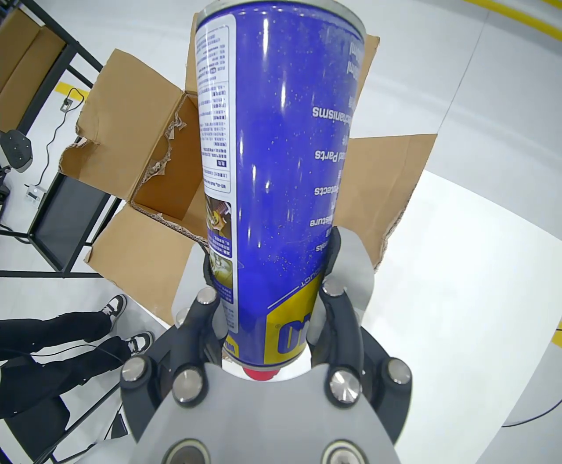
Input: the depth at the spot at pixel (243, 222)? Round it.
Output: Approximately 0.08m
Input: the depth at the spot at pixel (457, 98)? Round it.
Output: Approximately 1.02m
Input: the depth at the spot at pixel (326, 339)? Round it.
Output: Approximately 0.08m
